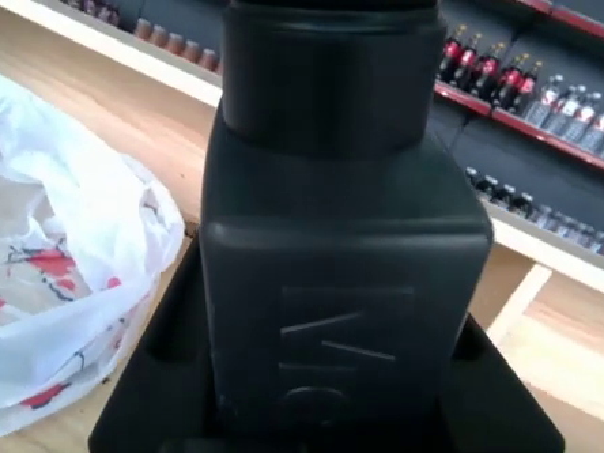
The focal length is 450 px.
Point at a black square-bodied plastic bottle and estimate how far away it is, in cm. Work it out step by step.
Position in the image: (346, 233)
Opposite edges: (202, 219), (487, 219)
Apparent size = 487 - 202 = 285 px
Physical size ≈ 3.6 cm
Depth = focal length · physical size / apparent size = 450 · 3.6 / 285 = 5.7 cm
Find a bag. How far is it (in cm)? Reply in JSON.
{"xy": [11, 229], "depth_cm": 40.4}
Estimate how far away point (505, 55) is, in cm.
178.6
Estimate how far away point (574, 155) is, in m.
1.695
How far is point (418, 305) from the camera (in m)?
0.060
